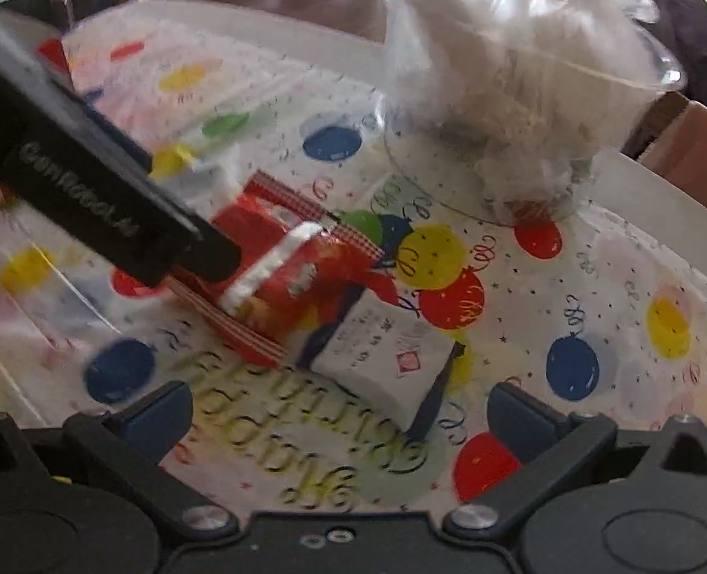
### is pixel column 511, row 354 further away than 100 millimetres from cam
Yes

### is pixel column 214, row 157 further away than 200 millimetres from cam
Yes

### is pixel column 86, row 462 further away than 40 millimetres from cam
Yes

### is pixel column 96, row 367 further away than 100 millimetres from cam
Yes

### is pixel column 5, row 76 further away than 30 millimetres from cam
Yes

